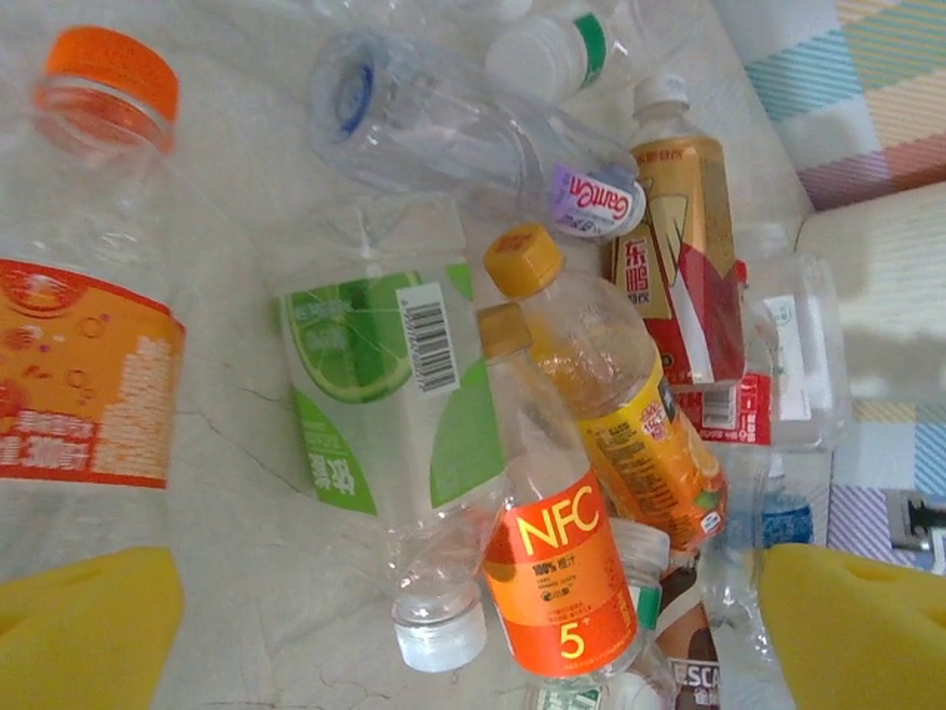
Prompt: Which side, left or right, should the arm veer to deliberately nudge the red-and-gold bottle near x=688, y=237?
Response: right

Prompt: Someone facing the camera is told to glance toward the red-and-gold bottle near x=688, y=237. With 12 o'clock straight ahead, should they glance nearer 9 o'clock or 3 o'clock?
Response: 9 o'clock

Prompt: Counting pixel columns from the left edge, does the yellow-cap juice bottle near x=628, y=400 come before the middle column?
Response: no

